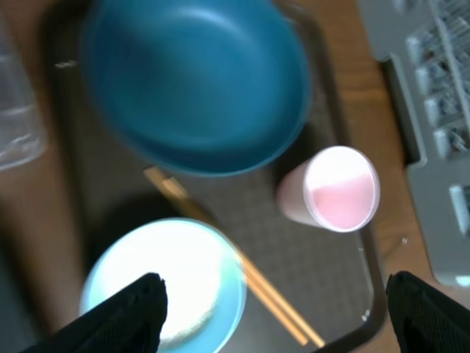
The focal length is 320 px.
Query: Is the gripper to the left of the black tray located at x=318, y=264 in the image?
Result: Yes
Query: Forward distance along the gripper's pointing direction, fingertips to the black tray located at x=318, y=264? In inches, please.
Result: 8.2 in
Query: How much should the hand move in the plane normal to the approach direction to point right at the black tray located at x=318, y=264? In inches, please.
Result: 2.0 in right, 6.8 in down
